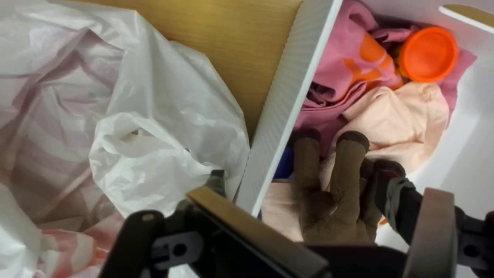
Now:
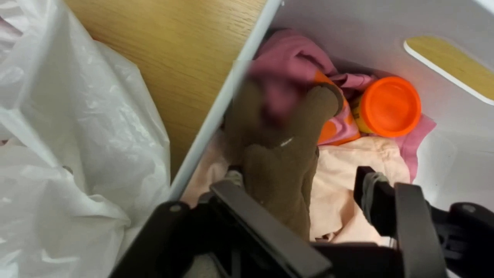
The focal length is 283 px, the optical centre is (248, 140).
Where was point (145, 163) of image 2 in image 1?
[230, 132]
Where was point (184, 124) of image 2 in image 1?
[249, 93]
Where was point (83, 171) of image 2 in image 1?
[192, 146]
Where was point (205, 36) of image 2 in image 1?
[255, 16]
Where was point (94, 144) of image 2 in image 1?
[194, 126]
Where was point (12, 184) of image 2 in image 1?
[156, 163]
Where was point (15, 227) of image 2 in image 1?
[166, 188]
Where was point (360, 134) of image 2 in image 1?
[401, 80]
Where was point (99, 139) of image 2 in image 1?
[196, 122]
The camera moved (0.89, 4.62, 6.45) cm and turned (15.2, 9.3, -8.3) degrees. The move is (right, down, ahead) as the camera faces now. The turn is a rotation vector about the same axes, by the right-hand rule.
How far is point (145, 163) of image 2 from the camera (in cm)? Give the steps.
In image 1: (230, 132)
Lens distortion: small
Without the rotation = (230, 132) rotated by (-15.2, -9.3, 8.3) degrees = (178, 203)
Shift in y = 203 - 163 = 40 px
Pixels from centre = 203 - 140 = 63 px
Depth = (focal length * move down - pixels from centre * move ahead) / shift = (283 * 4.62 - 63 * 6.45) / 40 = (1307.46 - 406.35) / 40 = 901.11 / 40 = 22.5 cm
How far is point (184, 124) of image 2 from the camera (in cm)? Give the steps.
In image 1: (249, 93)
Lens distortion: small
Without the rotation = (249, 93) rotated by (-15.2, -9.3, 8.3) degrees = (204, 166)
Shift in y = 166 - 124 = 42 px
Pixels from centre = 166 - 140 = 26 px
Depth = (focal length * move down - pixels from centre * move ahead) / shift = (283 * 4.62 - 26 * 6.45) / 42 = (1307.46 - 167.7) / 42 = 1139.76 / 42 = 27.1 cm
